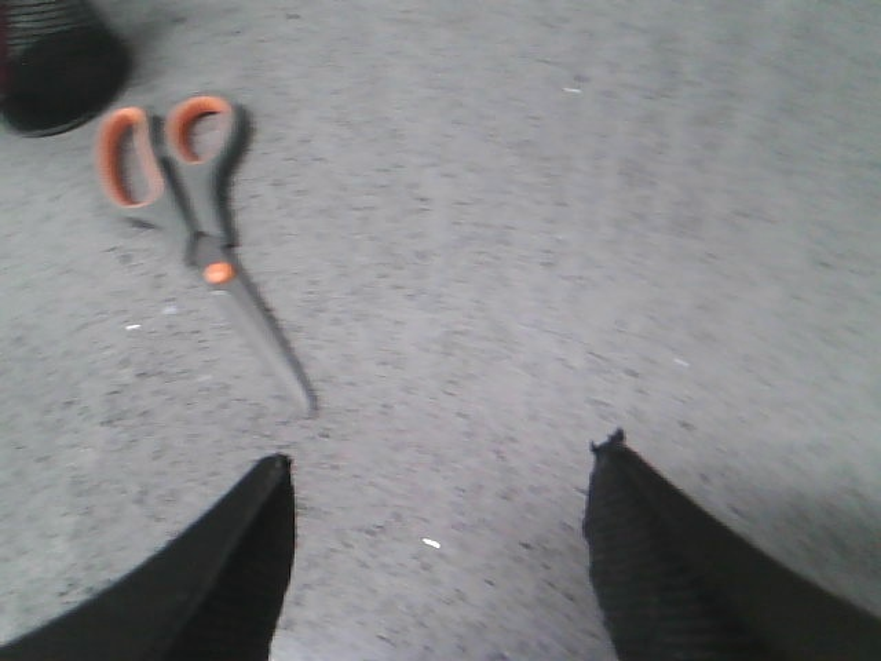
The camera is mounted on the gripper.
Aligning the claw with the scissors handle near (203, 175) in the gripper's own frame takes 0.114 meters left and 0.020 meters up.
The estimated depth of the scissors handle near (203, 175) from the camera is 0.325 meters.
